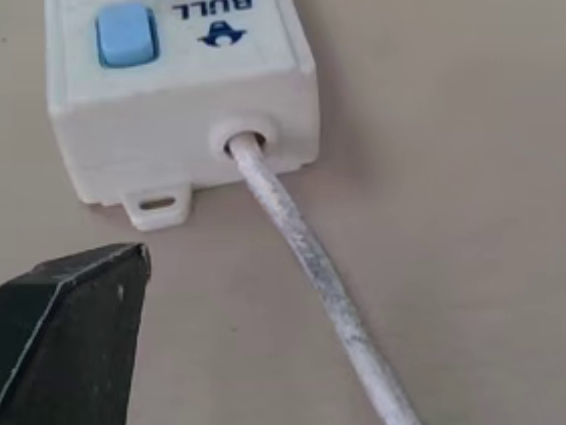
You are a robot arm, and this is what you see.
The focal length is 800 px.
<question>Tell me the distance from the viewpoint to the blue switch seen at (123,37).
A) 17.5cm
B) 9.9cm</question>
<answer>A</answer>
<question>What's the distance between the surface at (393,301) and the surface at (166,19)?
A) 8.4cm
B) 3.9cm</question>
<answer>A</answer>
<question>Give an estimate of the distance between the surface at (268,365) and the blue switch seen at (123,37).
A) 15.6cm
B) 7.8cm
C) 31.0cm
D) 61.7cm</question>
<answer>B</answer>
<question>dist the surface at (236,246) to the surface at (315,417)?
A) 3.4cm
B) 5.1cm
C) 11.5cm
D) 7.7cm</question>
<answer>B</answer>
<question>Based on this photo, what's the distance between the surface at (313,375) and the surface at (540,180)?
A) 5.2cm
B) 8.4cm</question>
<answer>B</answer>
